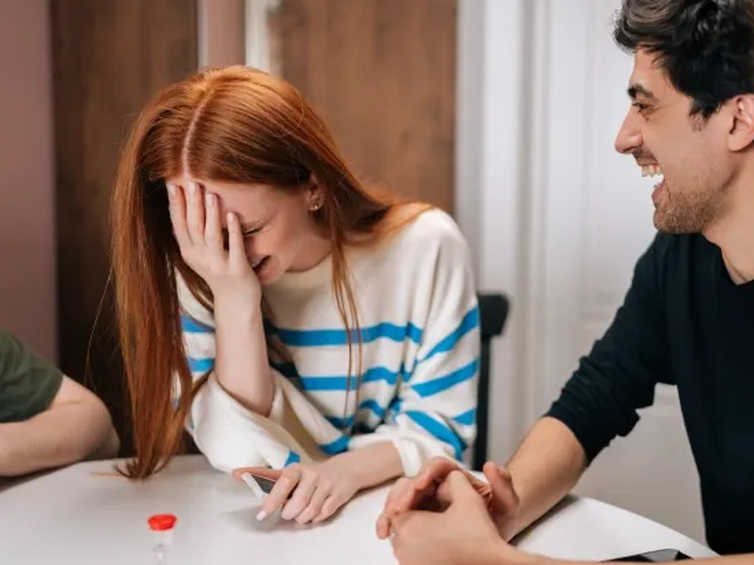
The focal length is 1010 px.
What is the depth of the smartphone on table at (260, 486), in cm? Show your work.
Endpoints: (240, 476), (273, 488)
True size ≈ 4.4 cm
Size in the image = √((273 − 240)² + (488 − 476)²) = 35 px
Depth = focal length × true size ÷ size in the image = 1010 × 4.4 ÷ 35 = 127.0 cm
